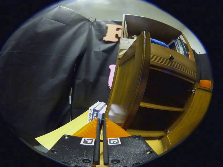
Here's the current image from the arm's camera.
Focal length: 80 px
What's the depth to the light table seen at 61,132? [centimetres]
30.9cm
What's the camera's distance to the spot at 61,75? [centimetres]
45.3cm
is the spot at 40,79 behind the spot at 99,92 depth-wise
no
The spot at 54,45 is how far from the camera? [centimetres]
34.5cm
